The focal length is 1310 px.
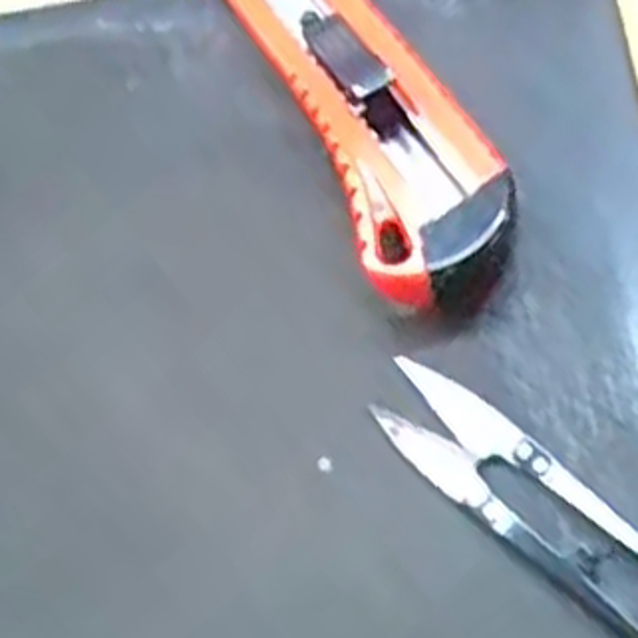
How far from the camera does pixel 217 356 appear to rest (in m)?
0.396

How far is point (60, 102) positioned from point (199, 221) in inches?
1.93

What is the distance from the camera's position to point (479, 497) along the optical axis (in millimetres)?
281

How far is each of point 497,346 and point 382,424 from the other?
0.107 feet

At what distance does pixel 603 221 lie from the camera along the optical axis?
31.5 centimetres

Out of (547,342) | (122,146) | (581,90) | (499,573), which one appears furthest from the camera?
(122,146)

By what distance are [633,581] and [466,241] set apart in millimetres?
86

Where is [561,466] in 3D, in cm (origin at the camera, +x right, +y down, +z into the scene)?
(5.3, 3.2, 28.3)

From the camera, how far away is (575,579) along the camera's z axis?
10.49 inches

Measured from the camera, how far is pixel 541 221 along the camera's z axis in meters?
0.320

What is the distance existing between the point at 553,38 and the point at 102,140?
124 mm

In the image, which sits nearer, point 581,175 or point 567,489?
point 567,489

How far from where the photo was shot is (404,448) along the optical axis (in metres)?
0.291

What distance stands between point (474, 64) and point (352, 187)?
62 mm

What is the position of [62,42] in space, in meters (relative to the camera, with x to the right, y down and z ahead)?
(-0.067, -0.072, 0.363)

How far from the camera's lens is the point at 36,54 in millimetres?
364

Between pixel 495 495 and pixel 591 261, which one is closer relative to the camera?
pixel 495 495

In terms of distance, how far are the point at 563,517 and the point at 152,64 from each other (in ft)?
0.558

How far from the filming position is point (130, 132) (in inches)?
14.57

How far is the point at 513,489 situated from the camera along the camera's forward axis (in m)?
0.282

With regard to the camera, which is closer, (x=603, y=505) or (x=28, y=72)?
(x=603, y=505)

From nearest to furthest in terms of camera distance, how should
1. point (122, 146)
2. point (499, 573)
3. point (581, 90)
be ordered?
point (499, 573), point (581, 90), point (122, 146)

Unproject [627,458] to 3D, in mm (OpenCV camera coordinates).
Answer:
(67, 30, 279)
